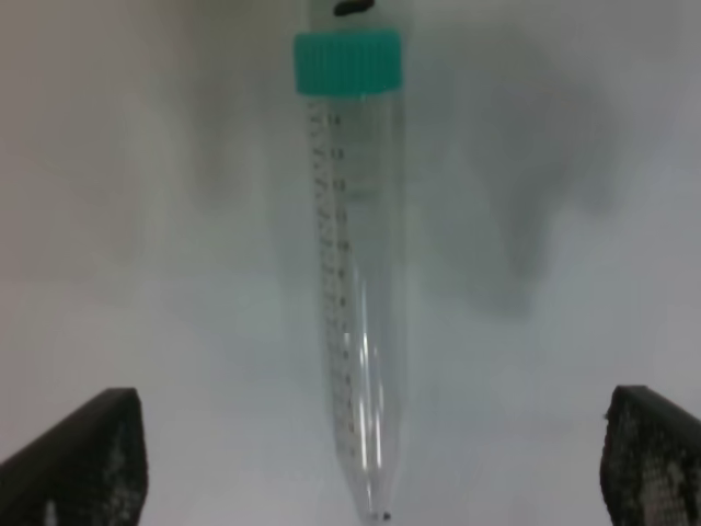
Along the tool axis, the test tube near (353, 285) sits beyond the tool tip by 5.4 centimetres.
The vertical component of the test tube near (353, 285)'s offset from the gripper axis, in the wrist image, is 0.4 centimetres up.
